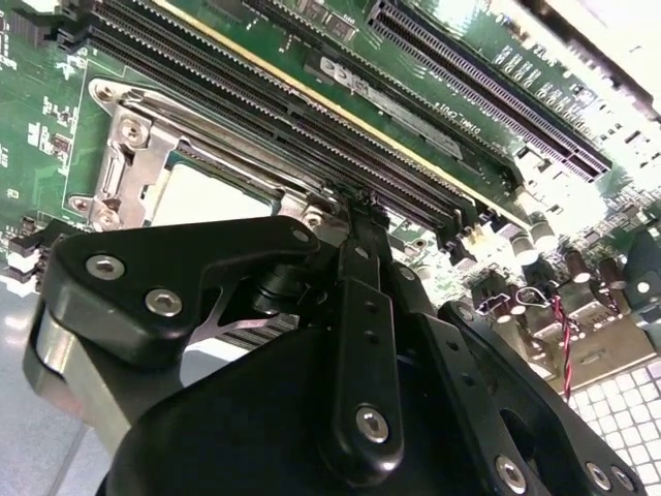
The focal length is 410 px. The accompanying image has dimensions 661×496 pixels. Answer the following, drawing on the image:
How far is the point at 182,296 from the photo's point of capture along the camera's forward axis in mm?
75

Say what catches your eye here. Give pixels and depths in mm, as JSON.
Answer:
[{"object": "cpu", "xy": [201, 195], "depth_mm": 149}]

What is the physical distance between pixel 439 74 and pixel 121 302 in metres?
0.10

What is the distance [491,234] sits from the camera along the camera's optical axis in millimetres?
144

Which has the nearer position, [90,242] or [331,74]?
[90,242]

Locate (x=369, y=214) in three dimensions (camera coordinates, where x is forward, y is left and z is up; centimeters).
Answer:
(15.0, -1.5, 1.2)

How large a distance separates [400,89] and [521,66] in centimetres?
3.5

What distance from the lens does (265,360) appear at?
7.6cm

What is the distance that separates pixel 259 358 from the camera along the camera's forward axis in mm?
76

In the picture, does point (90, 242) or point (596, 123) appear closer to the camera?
point (90, 242)

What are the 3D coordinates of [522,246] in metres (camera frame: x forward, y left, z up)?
(0.159, -0.075, 0.000)

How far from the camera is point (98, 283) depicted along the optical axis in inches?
2.70

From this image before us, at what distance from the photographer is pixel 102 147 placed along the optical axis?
14.6 cm

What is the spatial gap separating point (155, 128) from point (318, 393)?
0.10 m

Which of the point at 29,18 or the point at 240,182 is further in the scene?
the point at 240,182

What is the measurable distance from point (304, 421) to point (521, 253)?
0.403 ft

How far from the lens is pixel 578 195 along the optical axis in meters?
0.15

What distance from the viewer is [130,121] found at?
0.13 meters
